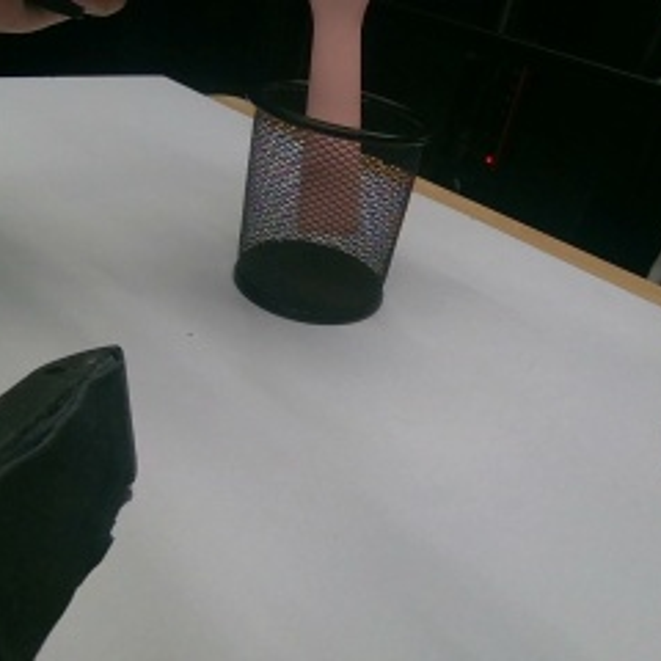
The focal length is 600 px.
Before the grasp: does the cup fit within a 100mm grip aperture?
Yes.
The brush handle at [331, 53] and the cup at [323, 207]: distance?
73mm.
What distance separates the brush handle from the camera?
277mm.
